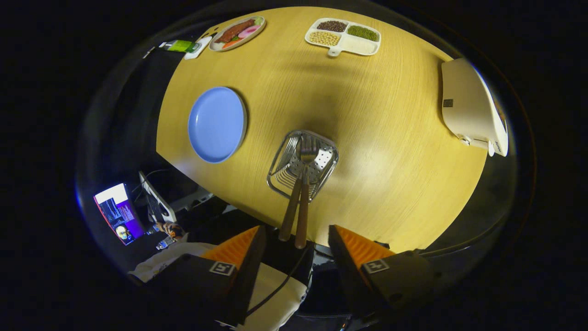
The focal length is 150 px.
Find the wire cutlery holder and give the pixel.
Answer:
[303, 163]

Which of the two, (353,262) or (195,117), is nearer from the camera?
(353,262)

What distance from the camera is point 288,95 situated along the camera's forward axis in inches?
10.23

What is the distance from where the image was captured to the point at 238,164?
1.113 ft

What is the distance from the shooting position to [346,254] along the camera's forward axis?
85mm

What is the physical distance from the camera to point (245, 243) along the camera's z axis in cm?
9.9

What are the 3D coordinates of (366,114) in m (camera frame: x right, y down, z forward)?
(0.124, -0.119, 0.235)

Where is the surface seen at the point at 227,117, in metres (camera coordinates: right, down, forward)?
(-0.165, -0.145, 0.303)

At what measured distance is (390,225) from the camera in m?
0.282

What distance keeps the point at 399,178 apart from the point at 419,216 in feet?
0.453

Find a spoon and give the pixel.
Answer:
(291,202)

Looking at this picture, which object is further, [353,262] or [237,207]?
[237,207]

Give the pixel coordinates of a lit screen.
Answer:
(119, 213)

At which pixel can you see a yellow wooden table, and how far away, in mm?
(376,119), 233 mm

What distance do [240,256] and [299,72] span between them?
33.3cm

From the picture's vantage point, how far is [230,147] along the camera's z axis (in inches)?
12.73

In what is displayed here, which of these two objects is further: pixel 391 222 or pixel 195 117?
pixel 195 117

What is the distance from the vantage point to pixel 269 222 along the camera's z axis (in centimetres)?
37.1

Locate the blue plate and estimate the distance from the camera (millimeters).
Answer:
(216,124), 317 millimeters

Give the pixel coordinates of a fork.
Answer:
[307, 193]

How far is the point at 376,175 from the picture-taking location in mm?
262

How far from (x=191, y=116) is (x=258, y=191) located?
0.299 metres

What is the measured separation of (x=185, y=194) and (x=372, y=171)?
168.1cm
